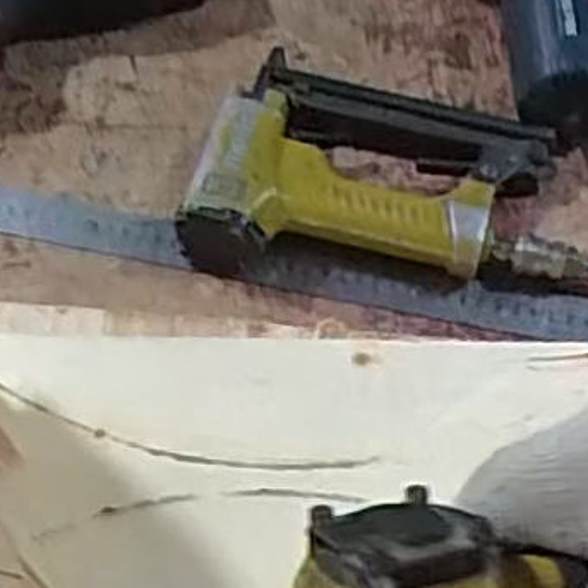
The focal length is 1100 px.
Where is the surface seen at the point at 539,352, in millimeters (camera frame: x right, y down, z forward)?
(127, 30, 572)

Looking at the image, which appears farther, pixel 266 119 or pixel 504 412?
pixel 266 119

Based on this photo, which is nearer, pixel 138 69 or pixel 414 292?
pixel 414 292

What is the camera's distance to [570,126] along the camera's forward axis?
2.119 ft

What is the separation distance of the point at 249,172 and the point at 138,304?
9.7 cm

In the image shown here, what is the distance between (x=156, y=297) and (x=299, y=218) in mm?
93

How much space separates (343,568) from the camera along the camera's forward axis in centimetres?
33.3

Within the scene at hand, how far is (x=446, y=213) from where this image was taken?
2.004 feet

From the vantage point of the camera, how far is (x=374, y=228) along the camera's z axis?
622mm

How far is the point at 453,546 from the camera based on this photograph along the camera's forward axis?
0.337 metres

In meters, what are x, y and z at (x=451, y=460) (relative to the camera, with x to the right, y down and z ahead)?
(0.078, 0.082, 0.544)

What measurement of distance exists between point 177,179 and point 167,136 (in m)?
0.035

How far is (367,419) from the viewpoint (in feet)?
1.834

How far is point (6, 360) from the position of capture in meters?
0.579

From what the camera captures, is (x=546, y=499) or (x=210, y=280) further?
(x=210, y=280)

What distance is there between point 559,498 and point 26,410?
0.300 m

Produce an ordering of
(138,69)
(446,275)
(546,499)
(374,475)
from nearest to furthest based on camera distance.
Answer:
(546,499) → (374,475) → (446,275) → (138,69)

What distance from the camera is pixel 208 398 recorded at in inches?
22.30

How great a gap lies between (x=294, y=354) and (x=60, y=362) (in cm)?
12.2

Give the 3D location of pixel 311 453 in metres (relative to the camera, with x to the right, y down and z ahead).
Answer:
(0.009, 0.080, 0.552)

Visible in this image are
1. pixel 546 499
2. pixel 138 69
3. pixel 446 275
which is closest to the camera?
pixel 546 499

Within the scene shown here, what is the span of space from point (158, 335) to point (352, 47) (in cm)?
24.7

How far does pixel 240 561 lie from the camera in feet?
1.734
